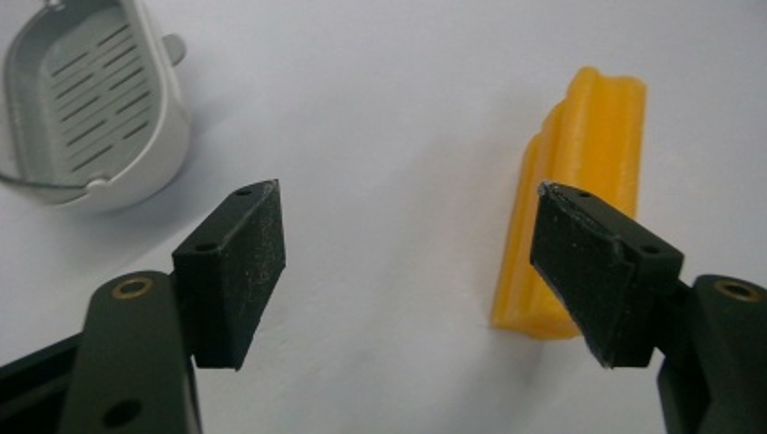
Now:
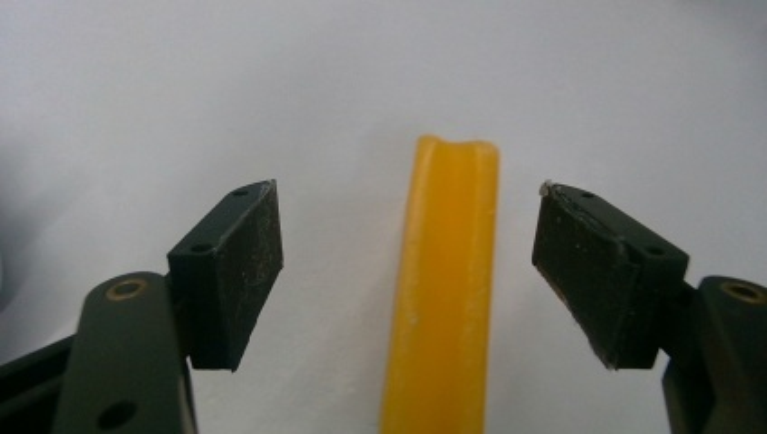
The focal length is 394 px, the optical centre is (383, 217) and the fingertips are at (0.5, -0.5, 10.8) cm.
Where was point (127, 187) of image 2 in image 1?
[285, 103]
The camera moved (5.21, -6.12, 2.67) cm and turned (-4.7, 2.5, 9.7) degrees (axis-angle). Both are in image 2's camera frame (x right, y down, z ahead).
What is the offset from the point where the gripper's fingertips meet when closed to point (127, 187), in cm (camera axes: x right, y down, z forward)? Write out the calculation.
In image 1: (285, 103)
Lens distortion: small
Corrected for the turn = (285, 103) rotated by (4.7, -2.5, -9.7) degrees = (242, 86)
Disparity in x = 242 - 127 = 115 px
Pixels from centre = 242 - 383 = -141 px
Depth = (focal length * move right - pixels from centre * move ahead) / disparity = (394 * 5.21 - (-141) * 2.67) / 115 = (2052.74 - (-376.47)) / 115 = 2429.21 / 115 = 21.1 cm
Right of the camera: about -13.9 cm
Down from the camera: about -1.6 cm
From the fingertips = (right, down, depth) - fingertips = (-13.9, -1.6, 21.1) - (0.5, -0.5, 10.8) = (-14.4, -1.1, 10.3) cm
Between the fingers? no
